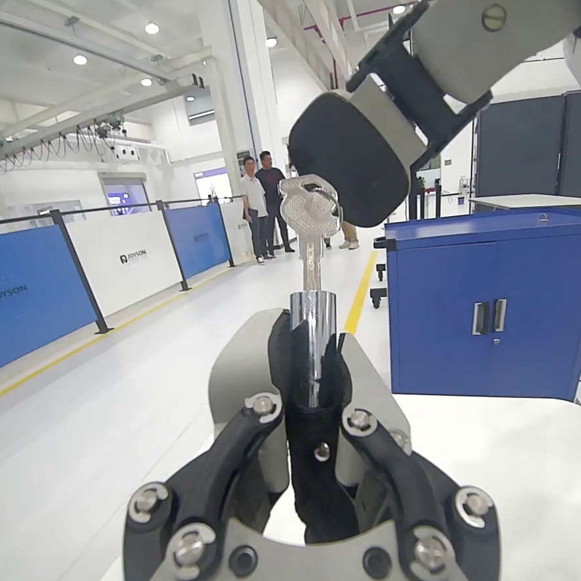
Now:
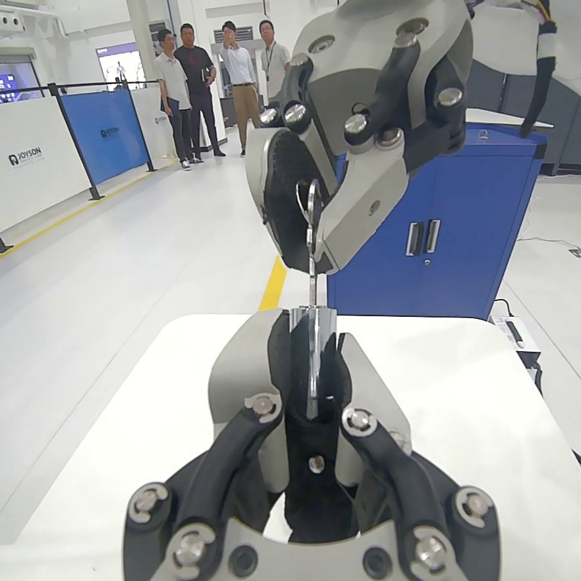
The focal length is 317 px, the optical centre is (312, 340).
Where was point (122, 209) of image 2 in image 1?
[205, 298]
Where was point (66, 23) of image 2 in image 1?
[172, 154]
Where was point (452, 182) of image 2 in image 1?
[515, 262]
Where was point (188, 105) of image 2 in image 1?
[265, 213]
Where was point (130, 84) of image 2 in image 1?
[220, 199]
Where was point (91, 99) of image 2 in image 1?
[188, 211]
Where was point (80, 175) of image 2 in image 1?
[174, 271]
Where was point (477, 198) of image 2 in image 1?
[544, 276]
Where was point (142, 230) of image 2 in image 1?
[220, 315]
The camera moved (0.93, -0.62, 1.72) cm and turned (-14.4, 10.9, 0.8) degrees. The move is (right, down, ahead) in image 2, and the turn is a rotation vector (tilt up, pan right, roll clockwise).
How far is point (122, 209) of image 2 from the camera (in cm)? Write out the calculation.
Match in image 1: (205, 298)
Lens distortion: too large to triangulate
Estimated depth: about 330.7 cm
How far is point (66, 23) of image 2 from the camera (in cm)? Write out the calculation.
Match in image 1: (172, 154)
Lens distortion: too large to triangulate
Estimated depth: about 401.4 cm
